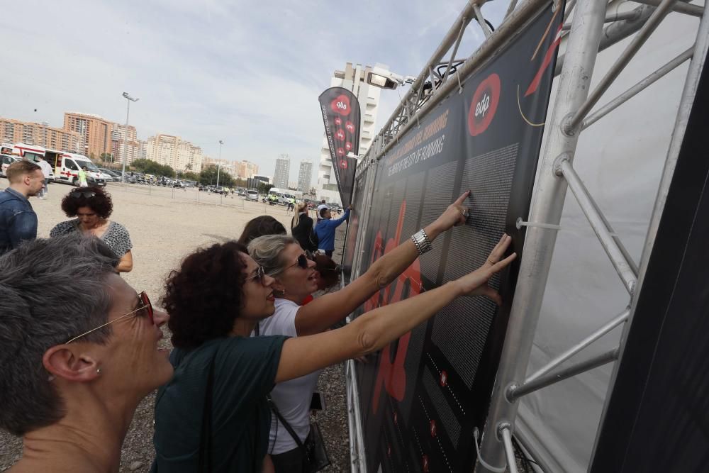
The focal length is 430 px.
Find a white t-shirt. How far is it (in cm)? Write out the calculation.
Position in the image: (290, 389)
Edges: (281, 298), (291, 449)
Size in pixels = √((291 - 281)² + (449 - 298)²) = 151 px
Physical size ≈ 55.7 cm
Depth = focal length × physical size / size in pixels = 430 × 55.7 / 151 = 158.6 cm
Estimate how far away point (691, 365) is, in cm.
54.1
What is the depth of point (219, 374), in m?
1.092
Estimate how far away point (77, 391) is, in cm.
92.7
